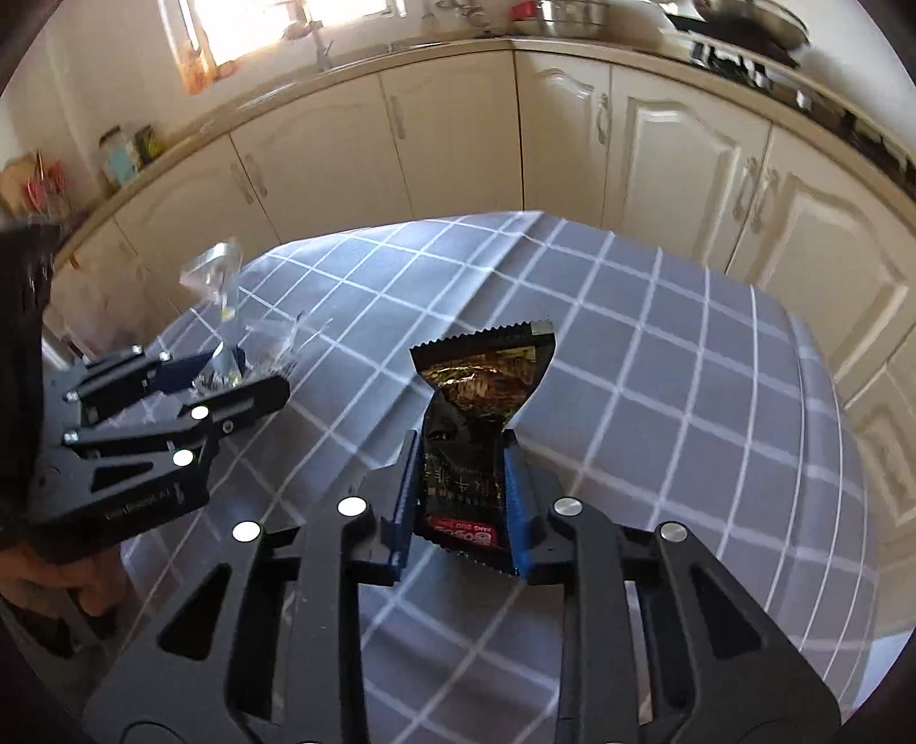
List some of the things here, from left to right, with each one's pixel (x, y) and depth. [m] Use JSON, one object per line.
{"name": "cream kitchen cabinet", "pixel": [208, 198], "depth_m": 0.726}
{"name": "cream kitchen cabinet", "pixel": [324, 162], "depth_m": 0.836}
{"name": "cream kitchen cabinet", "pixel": [454, 120], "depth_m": 0.905}
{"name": "cream kitchen cabinet", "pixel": [564, 108], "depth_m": 0.780}
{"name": "cream kitchen cabinet", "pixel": [684, 161], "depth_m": 0.554}

